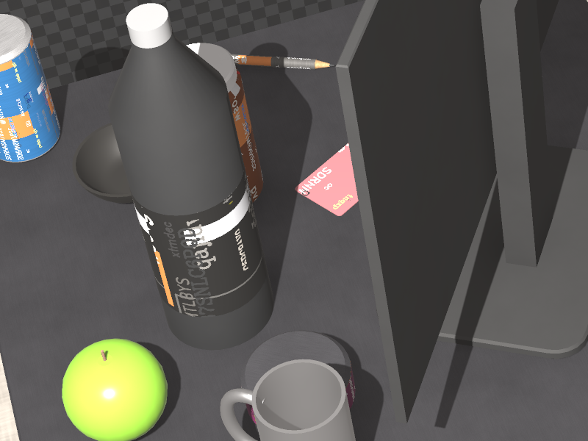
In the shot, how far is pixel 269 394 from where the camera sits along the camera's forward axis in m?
1.522

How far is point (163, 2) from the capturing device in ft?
7.536

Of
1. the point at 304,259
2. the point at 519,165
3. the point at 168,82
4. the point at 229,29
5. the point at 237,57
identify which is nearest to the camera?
the point at 168,82

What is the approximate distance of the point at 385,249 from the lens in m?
1.348

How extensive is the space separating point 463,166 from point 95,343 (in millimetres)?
316

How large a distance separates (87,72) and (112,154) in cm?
51.9

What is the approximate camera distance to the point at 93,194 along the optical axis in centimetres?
177.9

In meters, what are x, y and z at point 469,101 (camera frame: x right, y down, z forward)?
(0.125, -0.085, 1.502)

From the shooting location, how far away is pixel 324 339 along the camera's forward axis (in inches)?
63.71

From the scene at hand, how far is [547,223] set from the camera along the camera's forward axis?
1.691 m

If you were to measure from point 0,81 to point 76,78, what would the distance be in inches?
21.93

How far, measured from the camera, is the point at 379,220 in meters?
1.326

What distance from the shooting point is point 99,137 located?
71.99 inches

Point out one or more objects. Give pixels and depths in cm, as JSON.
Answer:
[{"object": "bottle", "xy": [189, 187], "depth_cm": 154.3}]

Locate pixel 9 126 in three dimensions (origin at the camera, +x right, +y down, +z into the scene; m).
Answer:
(-0.245, -0.081, 1.819)

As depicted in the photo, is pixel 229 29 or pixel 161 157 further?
pixel 229 29

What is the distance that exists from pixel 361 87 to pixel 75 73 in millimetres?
1121
